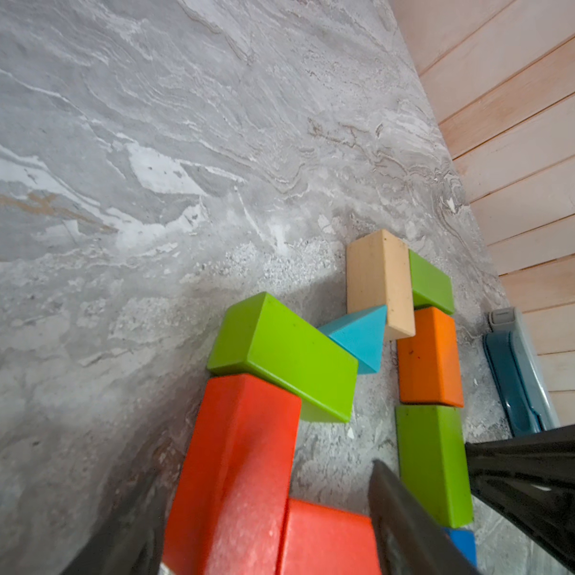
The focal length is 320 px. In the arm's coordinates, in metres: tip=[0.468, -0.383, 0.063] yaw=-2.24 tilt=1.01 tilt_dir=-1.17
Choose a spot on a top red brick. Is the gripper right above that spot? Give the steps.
Top red brick: pixel (238, 473)
Going straight down, the gripper lands at: (250, 473)
Gap right in the image: about -0.004 m
Gap up in the image: about 0.000 m
Image right, in the arm's axes = (cos(yaw), sin(yaw)) = (cos(-2.24), sin(-2.24)) = (-0.620, -0.784)
Image up, in the arm's axes = (-sin(yaw), cos(yaw)) = (0.784, -0.620)
Move = gap right * image right + gap up * image up = -0.004 * (-0.620, -0.784) + 0.000 * (0.784, -0.620) = (0.002, 0.003) m
New position = tip + move = (0.468, -0.383) + (0.002, 0.003) = (0.470, -0.380) m
Distance to move = sqrt(0.002^2 + 0.003^2) = 0.004 m
Lined up (within 0.02 m)? 0.004 < 0.02, so yes
